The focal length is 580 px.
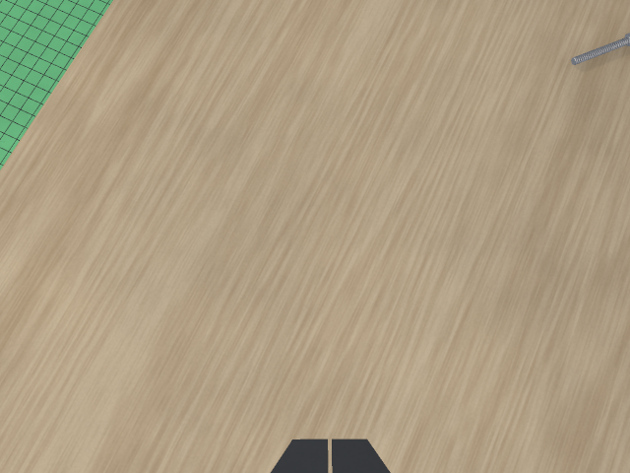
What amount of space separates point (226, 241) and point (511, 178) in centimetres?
10.4

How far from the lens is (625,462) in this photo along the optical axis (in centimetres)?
18.3

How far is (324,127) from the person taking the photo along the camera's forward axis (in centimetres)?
21.2

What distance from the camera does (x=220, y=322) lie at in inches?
7.58

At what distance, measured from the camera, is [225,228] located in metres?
0.201

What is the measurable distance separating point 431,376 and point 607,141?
109 millimetres

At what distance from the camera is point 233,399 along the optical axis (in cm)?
18.6

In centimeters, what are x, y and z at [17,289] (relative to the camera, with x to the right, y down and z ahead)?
(-10.0, 1.8, 19.4)

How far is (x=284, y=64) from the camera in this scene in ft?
0.717

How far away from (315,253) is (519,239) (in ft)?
0.233

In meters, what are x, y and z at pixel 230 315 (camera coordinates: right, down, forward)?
(-0.028, 0.026, 0.193)

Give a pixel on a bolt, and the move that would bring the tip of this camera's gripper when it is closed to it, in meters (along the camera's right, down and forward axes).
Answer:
(601, 50), offset (0.105, -0.109, 0.112)

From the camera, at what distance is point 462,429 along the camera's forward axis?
185mm

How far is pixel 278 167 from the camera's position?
0.207 meters

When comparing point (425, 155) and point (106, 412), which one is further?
point (425, 155)

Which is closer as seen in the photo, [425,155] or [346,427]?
[346,427]

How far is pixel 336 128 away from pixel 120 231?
8.4 cm
